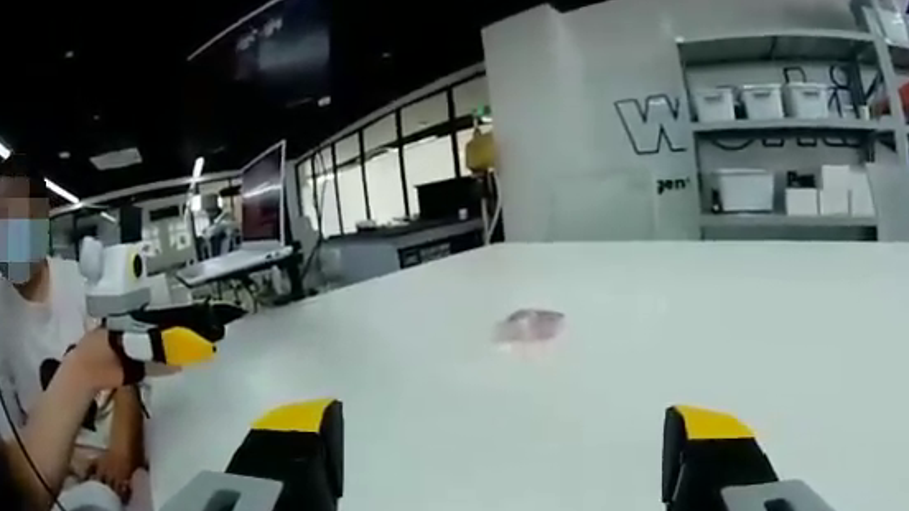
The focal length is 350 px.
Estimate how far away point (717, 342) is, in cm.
33.8
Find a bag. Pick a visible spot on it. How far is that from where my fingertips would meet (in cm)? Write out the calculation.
Where the fingertips would meet: at (522, 391), depth ≈ 12.8 cm
Bag: at (532, 325), depth ≈ 43.7 cm
Ahead = object depth - fingertip depth = 43.7 - 12.8 = 30.9 cm
Right of the fingertips ≈ 3.9 cm
Down from the fingertips ≈ 4.2 cm
Total distance = √(ahead² + right² + down²) = √(30.9² + 3.9² + 4.2²) = 31.4 cm
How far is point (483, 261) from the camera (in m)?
1.046
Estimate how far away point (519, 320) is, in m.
0.444
